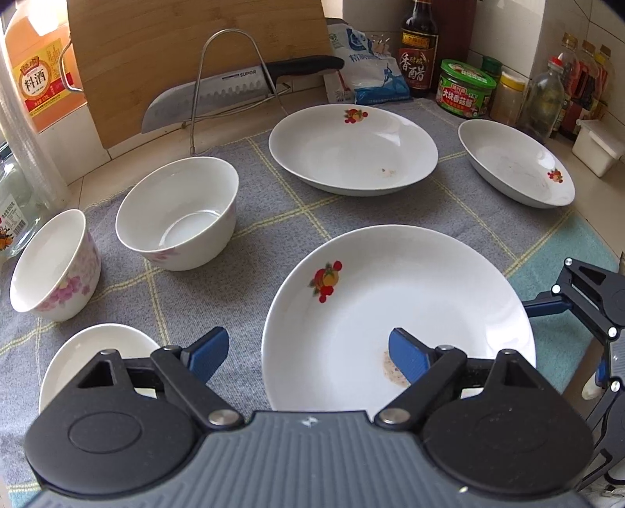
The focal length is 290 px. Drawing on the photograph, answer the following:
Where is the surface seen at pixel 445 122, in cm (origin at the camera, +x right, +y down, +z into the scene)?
(21.4, -21.9, 38.4)

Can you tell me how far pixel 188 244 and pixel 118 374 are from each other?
12.1 centimetres

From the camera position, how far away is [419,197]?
0.279m

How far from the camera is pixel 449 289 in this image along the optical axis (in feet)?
0.675

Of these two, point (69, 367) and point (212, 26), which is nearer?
point (69, 367)

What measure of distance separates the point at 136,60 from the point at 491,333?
0.459m

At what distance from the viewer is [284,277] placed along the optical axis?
226 millimetres

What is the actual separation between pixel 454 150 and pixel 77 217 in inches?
17.52

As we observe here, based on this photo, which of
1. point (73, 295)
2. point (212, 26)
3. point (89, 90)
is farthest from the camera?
point (212, 26)

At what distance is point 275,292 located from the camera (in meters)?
0.219

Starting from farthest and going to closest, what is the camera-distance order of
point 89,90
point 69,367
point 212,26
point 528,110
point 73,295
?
point 528,110 > point 212,26 > point 89,90 > point 73,295 > point 69,367

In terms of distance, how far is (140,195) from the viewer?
229 millimetres

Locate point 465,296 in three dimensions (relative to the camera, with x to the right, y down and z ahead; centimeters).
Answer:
(12.0, 2.7, 19.9)

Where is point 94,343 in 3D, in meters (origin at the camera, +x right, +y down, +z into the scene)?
(-0.136, 0.052, 0.143)

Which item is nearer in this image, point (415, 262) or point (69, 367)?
point (69, 367)

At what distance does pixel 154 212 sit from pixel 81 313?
4.74 inches

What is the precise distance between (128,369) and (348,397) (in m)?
0.130

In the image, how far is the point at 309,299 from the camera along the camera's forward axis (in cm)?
19.7

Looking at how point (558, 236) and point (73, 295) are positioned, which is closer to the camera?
point (73, 295)

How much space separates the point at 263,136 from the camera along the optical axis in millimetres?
354

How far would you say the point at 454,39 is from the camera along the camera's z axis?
1.231ft

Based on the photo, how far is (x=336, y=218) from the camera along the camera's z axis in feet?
0.867

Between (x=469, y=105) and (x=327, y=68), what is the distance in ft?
0.799
